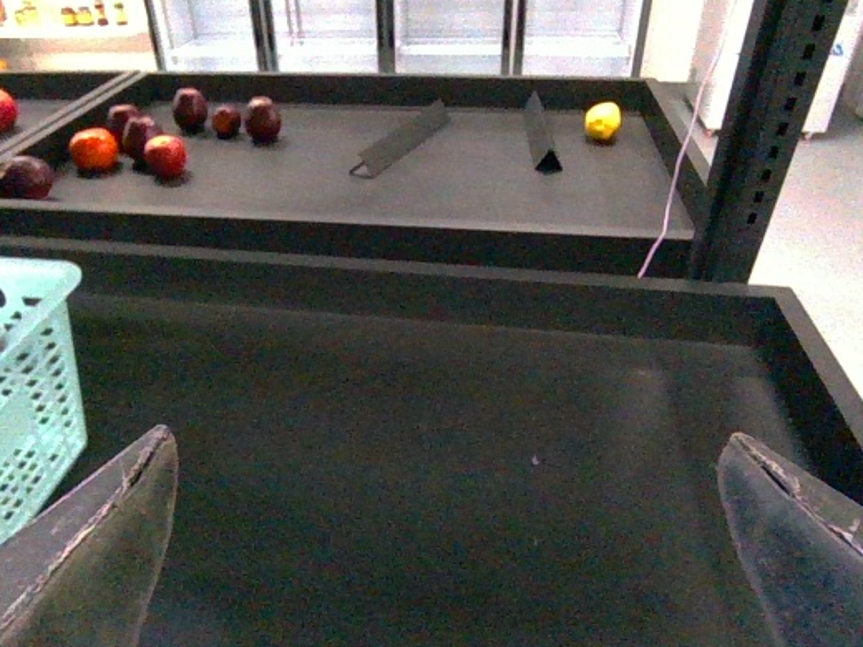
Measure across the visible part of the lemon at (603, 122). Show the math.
Real span ≈ 8.4 cm
Endpoints: (603, 102), (603, 143)
Span in the image = 143 − 102 = 41 px
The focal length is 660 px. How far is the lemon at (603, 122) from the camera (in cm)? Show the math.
Depth = focal length × real span ÷ span in the image = 660 × 8.4 ÷ 41 = 135.2 cm
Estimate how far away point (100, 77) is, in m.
1.677
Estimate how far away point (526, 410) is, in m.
0.701
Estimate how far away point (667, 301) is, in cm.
77.4
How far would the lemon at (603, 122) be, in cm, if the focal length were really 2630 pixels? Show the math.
Depth = focal length × real span ÷ span in the image = 2630 × 8.4 ÷ 41 = 538.8 cm
